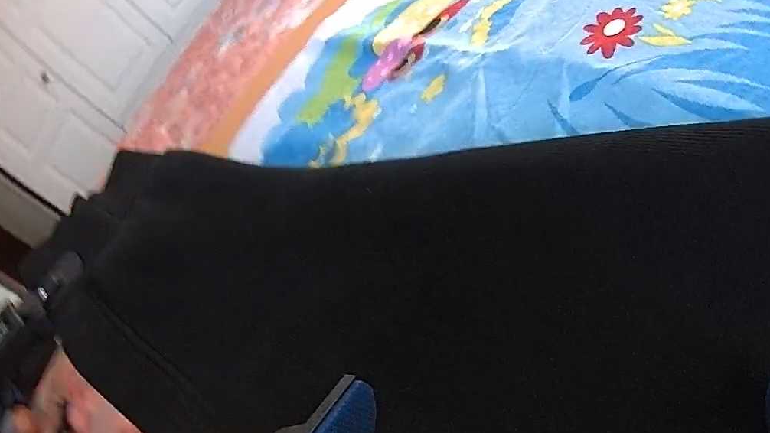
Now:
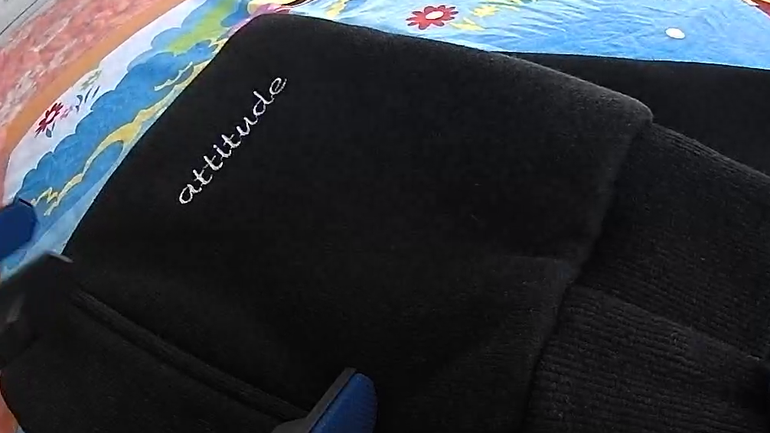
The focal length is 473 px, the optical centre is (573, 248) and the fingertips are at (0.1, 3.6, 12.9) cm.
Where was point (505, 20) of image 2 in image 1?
[709, 19]
